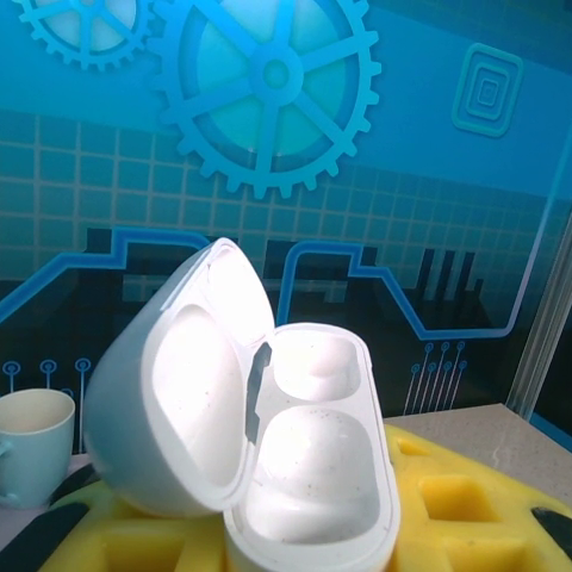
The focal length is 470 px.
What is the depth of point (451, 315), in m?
0.789
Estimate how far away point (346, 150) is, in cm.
61.1
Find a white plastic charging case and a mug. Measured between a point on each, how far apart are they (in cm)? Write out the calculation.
White plastic charging case: pixel (219, 411), depth ≈ 6.5 cm
Mug: pixel (23, 465), depth ≈ 46.1 cm
Difference across the image ≈ 31.2 cm
Depth difference = 46.1 - 6.5 = 39.6 cm
Straight-line distance = √(difference across the image² + depth difference²) = √(31.2² + 39.6²) = 50.4 cm
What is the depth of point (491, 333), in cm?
84.8
